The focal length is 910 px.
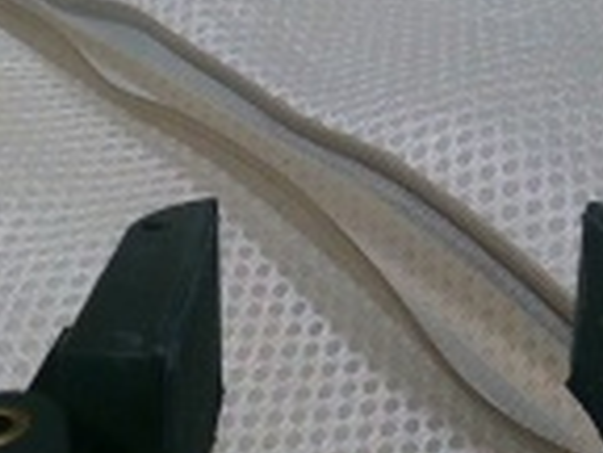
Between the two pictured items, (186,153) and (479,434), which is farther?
(186,153)

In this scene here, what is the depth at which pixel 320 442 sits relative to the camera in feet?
0.53

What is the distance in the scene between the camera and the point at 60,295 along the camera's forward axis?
0.17 metres

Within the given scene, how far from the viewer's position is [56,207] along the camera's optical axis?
0.600 feet

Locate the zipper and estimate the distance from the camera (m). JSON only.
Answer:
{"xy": [274, 140], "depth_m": 0.176}

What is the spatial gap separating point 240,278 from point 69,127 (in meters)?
0.05

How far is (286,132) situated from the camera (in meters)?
0.17

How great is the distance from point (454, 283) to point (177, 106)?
7.0cm

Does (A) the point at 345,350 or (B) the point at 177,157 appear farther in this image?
(B) the point at 177,157

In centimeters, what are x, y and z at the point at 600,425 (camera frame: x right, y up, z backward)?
(3.1, -2.1, -9.4)

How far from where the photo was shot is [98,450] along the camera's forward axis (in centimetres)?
7.4

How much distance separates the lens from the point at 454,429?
161mm

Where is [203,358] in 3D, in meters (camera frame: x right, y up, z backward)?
(-0.010, -0.013, -0.089)

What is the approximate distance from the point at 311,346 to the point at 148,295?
90 millimetres

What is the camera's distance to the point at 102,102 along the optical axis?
0.665ft

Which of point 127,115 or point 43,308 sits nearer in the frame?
point 43,308

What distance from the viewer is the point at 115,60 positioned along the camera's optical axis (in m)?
0.20

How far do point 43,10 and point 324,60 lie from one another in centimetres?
7.4
